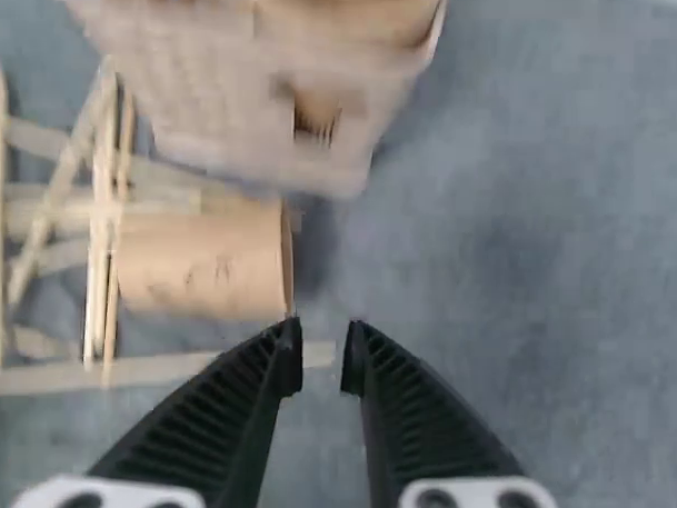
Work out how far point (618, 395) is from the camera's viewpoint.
32.2 centimeters.
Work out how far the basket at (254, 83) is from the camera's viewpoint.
22.1 centimeters.
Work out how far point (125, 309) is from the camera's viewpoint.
30.4 centimeters.
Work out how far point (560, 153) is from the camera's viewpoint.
34.9 centimeters.
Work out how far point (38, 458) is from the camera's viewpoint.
28.5 centimeters.
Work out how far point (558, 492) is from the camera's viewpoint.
30.9 centimeters.
